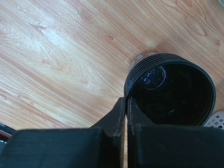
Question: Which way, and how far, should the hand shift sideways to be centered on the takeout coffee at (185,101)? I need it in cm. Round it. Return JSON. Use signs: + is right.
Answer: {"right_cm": 7}

